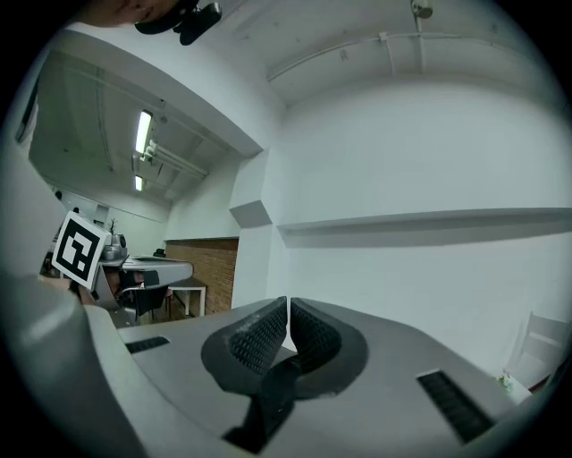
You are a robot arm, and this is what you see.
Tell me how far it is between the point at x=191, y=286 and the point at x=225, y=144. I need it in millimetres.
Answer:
2558
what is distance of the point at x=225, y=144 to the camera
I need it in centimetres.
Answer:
221.9
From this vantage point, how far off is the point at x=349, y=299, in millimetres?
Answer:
760
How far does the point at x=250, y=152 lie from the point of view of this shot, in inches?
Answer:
45.9
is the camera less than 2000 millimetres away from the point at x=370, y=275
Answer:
yep
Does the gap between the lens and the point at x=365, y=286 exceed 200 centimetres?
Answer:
nope
